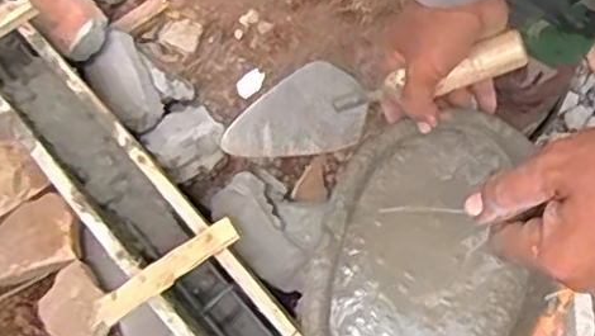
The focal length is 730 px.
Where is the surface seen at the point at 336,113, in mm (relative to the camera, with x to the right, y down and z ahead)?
(37, -50, 674)

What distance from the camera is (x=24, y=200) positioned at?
1.118m

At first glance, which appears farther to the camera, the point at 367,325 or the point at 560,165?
the point at 367,325

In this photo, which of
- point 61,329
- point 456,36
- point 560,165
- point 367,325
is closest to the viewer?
point 560,165

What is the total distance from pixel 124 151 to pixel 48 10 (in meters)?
0.276

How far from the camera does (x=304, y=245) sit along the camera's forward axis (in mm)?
1049

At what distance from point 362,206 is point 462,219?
0.091m

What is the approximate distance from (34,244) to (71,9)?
0.350 meters

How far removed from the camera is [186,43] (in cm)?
133.1

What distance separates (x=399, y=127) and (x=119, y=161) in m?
0.507

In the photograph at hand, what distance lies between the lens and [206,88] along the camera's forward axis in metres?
1.264

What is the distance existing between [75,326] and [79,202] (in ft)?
0.725

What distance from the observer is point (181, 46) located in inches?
52.42

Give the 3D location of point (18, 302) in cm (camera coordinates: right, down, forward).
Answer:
(-39.8, 19.5, 112.3)

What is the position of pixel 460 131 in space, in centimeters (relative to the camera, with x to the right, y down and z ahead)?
(14.7, -3.3, 64.5)

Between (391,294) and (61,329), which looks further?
(61,329)

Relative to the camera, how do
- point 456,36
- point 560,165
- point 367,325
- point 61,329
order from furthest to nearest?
point 61,329 → point 367,325 → point 456,36 → point 560,165

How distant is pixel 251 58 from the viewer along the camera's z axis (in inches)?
50.36

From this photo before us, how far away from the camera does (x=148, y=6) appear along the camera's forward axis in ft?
4.480

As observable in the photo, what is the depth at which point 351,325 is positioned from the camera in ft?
2.009

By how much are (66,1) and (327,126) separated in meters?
0.631

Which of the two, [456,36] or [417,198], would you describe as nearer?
[456,36]

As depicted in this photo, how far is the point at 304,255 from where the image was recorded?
3.415ft
